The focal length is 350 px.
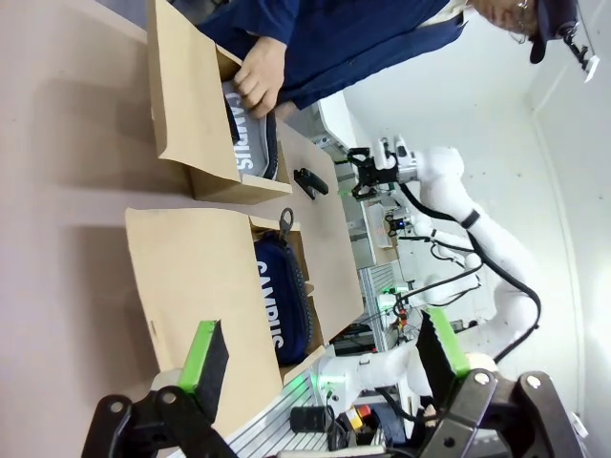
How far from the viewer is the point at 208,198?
0.52 m

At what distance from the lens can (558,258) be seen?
290.6cm

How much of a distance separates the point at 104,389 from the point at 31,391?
8.5 centimetres

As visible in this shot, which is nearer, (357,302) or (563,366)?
(357,302)

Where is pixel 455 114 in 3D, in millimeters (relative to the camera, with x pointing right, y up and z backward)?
(1607, 1282, -3309)

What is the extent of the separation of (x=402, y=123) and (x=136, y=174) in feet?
11.34

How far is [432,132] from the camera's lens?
3.40m

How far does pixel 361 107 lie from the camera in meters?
3.08

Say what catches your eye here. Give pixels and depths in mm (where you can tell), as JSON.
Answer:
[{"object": "grey pouch", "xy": [250, 138]}, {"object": "navy zip pouch", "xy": [278, 305], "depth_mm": 559}]

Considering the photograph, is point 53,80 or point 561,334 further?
point 561,334

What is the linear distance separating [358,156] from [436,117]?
293.9cm

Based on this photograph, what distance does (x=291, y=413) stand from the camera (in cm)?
85.6

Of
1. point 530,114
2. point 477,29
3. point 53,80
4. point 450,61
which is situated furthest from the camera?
point 530,114

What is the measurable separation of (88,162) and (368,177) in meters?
0.71

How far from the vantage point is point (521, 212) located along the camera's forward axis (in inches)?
121.19

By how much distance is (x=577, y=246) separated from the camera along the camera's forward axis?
2.76m

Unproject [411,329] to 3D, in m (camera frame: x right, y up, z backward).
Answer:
(0.824, -0.739, -2.525)

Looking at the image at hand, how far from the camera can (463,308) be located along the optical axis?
3055mm
